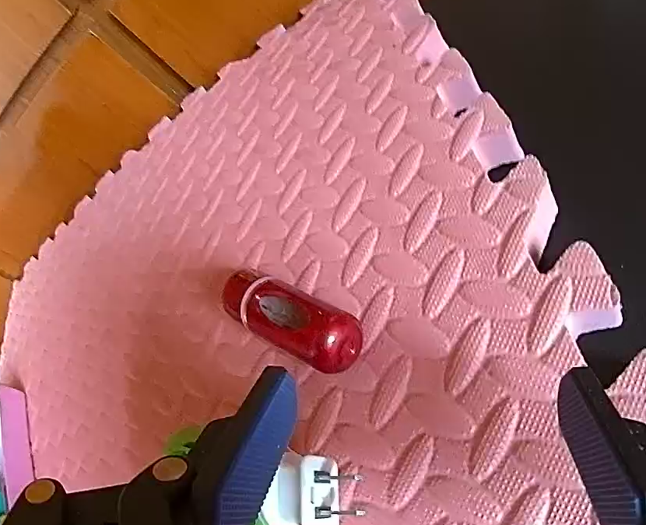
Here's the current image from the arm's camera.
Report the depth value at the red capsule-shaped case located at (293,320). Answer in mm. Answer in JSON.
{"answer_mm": 182}
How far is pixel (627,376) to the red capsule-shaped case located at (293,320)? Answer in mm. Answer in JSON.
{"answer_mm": 120}
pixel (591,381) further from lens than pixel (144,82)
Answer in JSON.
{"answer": false}
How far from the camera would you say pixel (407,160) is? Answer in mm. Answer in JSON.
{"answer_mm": 214}
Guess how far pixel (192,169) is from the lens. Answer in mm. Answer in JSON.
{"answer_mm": 337}
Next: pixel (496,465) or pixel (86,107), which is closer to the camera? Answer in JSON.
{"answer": "pixel (496,465)"}
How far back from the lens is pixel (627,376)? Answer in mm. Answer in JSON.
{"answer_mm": 121}
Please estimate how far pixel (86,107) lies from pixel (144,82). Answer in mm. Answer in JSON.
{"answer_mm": 67}
